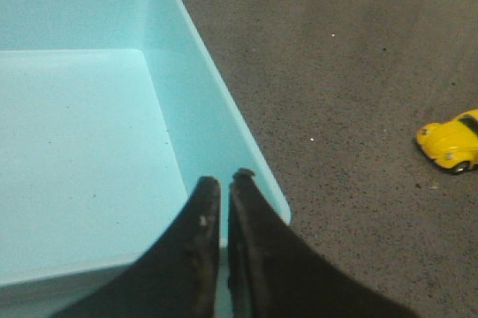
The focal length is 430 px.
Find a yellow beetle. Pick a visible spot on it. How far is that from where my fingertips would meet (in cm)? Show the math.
Where the fingertips would meet: at (222, 227), depth ~ 11.6 cm
Yellow beetle: at (462, 143), depth ~ 37.0 cm
Ahead = object depth - fingertip depth = 37.0 - 11.6 = 25.4 cm
Right of the fingertips ~ 20.1 cm
Down from the fingertips ~ 0.0 cm
Straight-line distance = sqrt(ahead**2 + right**2 + down**2) = sqrt(25.4**2 + 20.1**2 + 0.0**2) = 32.4 cm
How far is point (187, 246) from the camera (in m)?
0.08
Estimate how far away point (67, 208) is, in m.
0.28
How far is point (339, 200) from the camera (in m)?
0.33
